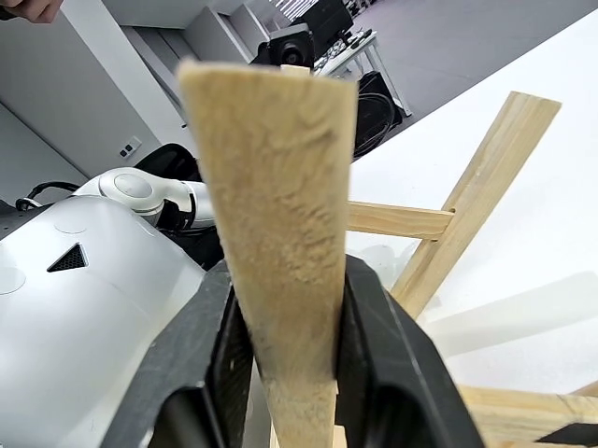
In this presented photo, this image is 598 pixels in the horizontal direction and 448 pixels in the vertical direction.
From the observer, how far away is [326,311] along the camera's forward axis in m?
0.065

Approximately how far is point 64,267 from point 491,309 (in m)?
0.351

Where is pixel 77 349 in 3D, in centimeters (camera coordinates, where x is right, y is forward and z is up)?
(-13.1, 17.1, -6.5)

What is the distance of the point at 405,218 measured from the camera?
0.203 metres

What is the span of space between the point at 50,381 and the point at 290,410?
0.506ft

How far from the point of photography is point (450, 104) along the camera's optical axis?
55.7 centimetres

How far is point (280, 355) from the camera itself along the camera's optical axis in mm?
72

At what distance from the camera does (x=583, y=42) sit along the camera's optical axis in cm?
41.6

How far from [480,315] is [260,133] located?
0.970ft

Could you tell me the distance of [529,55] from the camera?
1.595 feet

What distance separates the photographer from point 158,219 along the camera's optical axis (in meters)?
0.328

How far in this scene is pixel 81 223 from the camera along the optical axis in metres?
0.227

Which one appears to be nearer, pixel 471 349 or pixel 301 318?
pixel 301 318

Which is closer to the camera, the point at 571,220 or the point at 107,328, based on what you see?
the point at 107,328

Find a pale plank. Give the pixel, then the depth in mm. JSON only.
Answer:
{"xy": [280, 205], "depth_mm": 55}

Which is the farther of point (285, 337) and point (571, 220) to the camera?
point (571, 220)

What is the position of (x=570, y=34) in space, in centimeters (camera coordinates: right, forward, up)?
(45.1, 45.0, 34.2)
